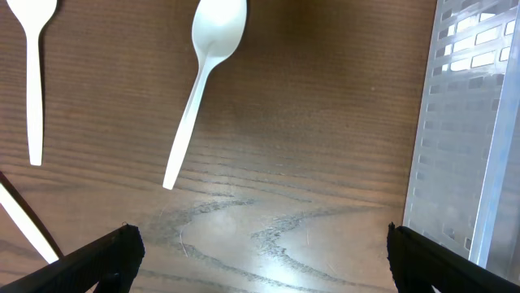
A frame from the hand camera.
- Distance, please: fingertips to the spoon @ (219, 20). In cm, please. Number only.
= 16.8
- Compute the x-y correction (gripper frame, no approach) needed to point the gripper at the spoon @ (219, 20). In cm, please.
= left: 3.1 and up: 7.0
